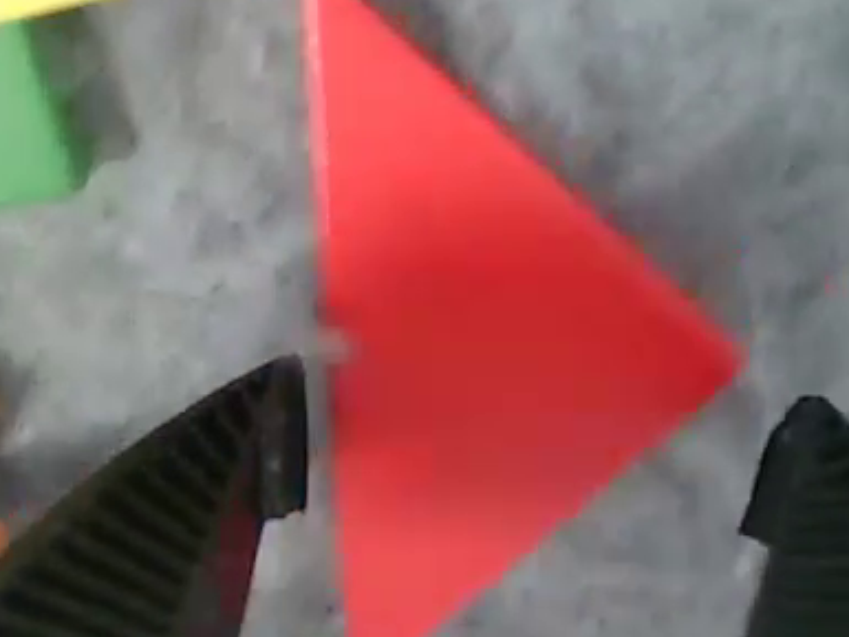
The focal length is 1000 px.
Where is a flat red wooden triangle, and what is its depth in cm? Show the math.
Location: (486, 325)
Edges: (330, 326), (693, 300)
Span in pixels = sqrt((693 - 330)^2 + (326 - 300)^2) = 364 px
Real span ≈ 4.2 cm
Depth = focal length * real span / span in pixels = 1000 * 4.2 / 364 = 11.5 cm
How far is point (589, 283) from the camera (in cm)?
11.5
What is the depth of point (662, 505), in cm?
13.5
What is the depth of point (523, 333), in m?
0.117
